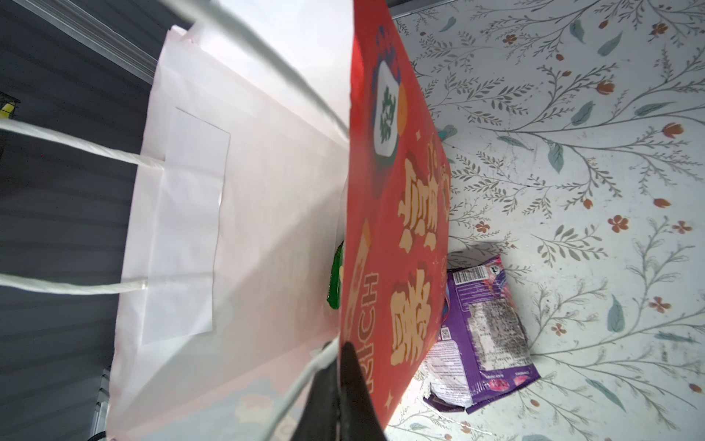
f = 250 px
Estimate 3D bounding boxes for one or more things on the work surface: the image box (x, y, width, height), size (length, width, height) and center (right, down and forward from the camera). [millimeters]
purple snack package: [424, 256, 116, 157], [139, 111, 56], [131, 122, 296] mm

